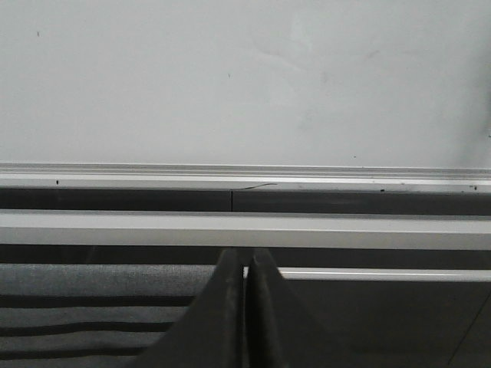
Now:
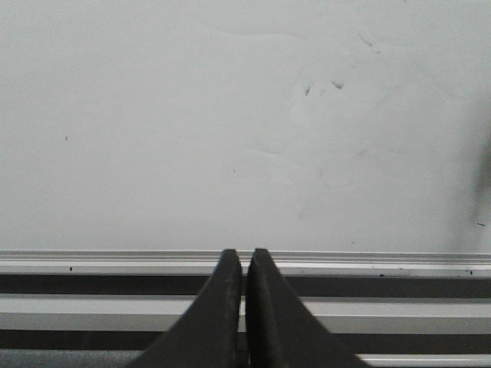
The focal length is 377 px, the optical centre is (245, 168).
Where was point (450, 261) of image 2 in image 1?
[455, 176]
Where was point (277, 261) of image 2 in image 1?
[274, 176]
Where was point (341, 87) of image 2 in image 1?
out of view
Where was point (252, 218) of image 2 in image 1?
[249, 130]
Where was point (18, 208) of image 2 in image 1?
out of view
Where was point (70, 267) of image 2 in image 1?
[57, 181]
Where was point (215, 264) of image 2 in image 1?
[209, 178]
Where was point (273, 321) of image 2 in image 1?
on the gripper
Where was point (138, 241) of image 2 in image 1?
[128, 153]
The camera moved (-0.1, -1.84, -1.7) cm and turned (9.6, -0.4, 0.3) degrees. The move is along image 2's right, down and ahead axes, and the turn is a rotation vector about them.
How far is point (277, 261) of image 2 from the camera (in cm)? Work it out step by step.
In image 1: (274, 176)
Lens distortion: small
With the camera's turn undone = (274, 176) rotated by (-9.6, 0.4, -0.3) degrees = (277, 240)
Disparity in y = 240 - 261 = -21 px
Pixels from centre = 240 - 168 = 72 px
Depth = (focal length * move down - pixels from centre * move ahead) / disparity = (377 * (-1.84) - 72 * (-1.7)) / (-21) = (-693.68 - (-122.4)) / (-21) = -571.28 / (-21) = 27.2 cm
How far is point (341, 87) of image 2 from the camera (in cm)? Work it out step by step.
In image 1: out of view, so can't triangulate
Estimated depth ~ 22.4 cm
